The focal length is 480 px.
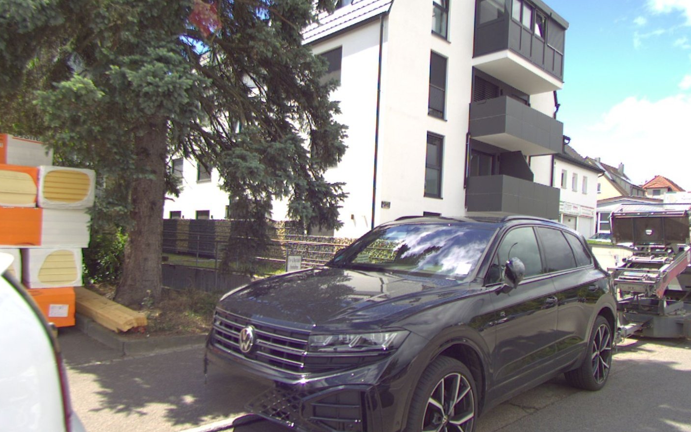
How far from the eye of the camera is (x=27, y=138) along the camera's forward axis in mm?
6699

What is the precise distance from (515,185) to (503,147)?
3142mm

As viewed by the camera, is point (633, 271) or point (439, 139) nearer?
point (633, 271)

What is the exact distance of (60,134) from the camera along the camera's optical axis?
5217 mm

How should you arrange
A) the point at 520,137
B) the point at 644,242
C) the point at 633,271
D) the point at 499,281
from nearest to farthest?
the point at 499,281 → the point at 633,271 → the point at 644,242 → the point at 520,137

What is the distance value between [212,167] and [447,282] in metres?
3.50

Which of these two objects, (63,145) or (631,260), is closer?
(63,145)

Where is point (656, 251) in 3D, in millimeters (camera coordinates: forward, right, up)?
(9308, 5723, -647)

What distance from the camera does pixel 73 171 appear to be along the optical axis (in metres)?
5.92

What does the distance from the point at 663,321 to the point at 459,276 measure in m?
5.92

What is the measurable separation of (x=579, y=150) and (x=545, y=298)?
1732 inches

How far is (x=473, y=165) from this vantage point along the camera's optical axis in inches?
893

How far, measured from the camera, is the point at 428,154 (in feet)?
67.1

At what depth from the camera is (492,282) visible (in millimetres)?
3530

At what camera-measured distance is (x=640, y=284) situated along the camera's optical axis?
775 centimetres

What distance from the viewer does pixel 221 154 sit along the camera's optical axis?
5.86m

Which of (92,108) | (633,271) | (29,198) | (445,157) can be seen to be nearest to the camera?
(92,108)

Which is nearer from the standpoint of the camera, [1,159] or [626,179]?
[1,159]

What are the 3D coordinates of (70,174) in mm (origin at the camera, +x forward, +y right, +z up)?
(5888, -3438, 498)

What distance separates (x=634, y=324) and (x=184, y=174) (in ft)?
24.7

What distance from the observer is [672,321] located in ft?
25.3

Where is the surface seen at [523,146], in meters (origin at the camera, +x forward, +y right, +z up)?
(21.95, 7.80, 2.89)

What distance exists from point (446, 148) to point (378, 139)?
361cm
